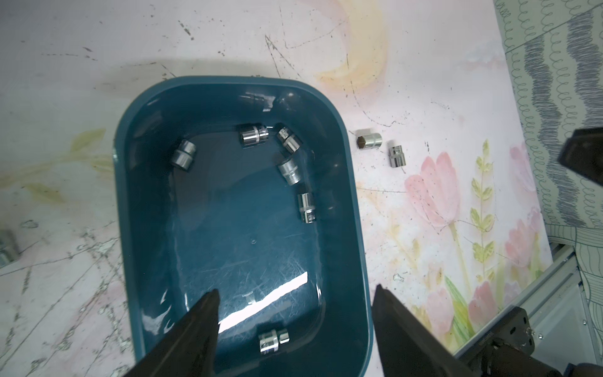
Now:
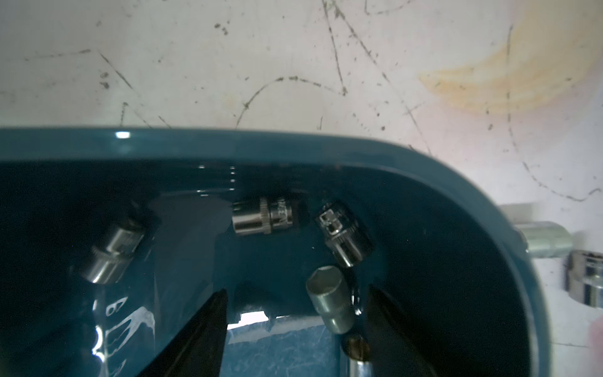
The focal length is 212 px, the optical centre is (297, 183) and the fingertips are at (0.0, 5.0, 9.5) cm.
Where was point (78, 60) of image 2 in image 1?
[150, 67]
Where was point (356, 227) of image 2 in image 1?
[294, 135]
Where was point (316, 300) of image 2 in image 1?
[282, 167]
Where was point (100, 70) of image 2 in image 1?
[162, 72]
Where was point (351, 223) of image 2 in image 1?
[292, 133]
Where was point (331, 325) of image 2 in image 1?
[291, 179]
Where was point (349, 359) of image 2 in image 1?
[300, 195]
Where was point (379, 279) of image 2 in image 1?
[308, 161]
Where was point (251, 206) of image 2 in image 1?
[249, 127]
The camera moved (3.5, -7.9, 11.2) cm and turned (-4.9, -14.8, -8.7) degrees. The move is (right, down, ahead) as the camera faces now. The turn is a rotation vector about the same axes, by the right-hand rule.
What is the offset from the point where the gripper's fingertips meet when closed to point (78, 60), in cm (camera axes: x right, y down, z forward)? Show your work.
Match in image 1: (150, 67)
Lens distortion: small
Corrected for the turn = (150, 67) rotated by (4.9, 14.8, 8.7) degrees = (233, 42)
Disparity in x = 233 - 78 = 155 px
Pixels from centre = 233 - 297 = -64 px
Depth = (focal length * move right - pixels from centre * move ahead) / disparity = (212 * 3.5 - (-64) * 11.2) / 155 = (742 - (-716.8)) / 155 = 1458.8 / 155 = 9.4 cm
Right of the camera: about -9.8 cm
Down from the camera: about -5.2 cm
From the fingertips = (right, down, depth) - fingertips = (-9.8, -5.2, 9.4) - (0.0, 5.0, 9.5) = (-9.8, -10.2, -0.1) cm
If I closed now, would that point be between the fingertips? no
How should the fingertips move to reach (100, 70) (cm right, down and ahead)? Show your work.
Match in image 1: (162, 72)
Lens distortion: small
Corrected for the turn = (162, 72) rotated by (4.9, 14.8, 8.7) degrees = (242, 47)
Disparity in x = 242 - 100 = 142 px
Pixels from centre = 242 - 297 = -55 px
Depth = (focal length * move right - pixels from centre * move ahead) / disparity = (212 * 3.5 - (-55) * 11.2) / 142 = (742 - (-616)) / 142 = 1358 / 142 = 9.6 cm
Right of the camera: about -8.9 cm
Down from the camera: about -4.8 cm
From the fingertips = (right, down, depth) - fingertips = (-8.9, -4.8, 9.6) - (0.0, 5.0, 9.5) = (-8.9, -9.8, 0.1) cm
If I closed now, would that point be between the fingertips? no
